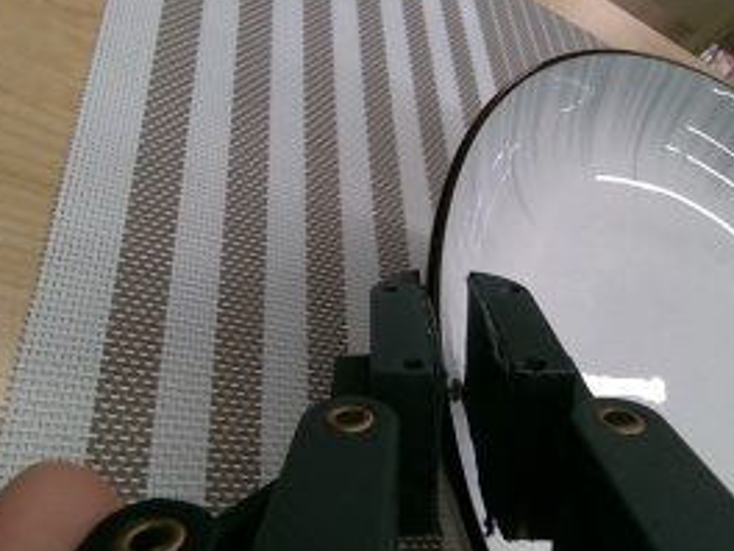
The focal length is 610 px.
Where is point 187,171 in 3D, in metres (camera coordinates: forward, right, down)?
(0.157, -0.046, -0.027)

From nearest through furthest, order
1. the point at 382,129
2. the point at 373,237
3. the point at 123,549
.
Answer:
the point at 123,549
the point at 373,237
the point at 382,129

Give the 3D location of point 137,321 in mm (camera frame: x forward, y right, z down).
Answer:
(131, -49, 10)

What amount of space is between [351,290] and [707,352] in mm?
102

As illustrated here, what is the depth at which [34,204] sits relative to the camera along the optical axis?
13.3 centimetres

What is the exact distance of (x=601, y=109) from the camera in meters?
0.170

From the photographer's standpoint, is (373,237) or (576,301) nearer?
(576,301)

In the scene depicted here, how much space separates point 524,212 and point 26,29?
13.3cm

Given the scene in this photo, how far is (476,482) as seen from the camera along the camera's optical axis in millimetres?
78

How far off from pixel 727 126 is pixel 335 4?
0.466ft

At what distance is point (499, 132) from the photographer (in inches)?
5.53

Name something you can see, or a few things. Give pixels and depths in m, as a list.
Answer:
- plate (693,251): 0.178 m

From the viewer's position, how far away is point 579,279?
158 millimetres

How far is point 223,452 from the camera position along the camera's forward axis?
126mm

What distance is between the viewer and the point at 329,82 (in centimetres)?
20.4

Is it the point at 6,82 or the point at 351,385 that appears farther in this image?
the point at 6,82

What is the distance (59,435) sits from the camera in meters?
0.113

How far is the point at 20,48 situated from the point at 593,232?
0.154 m
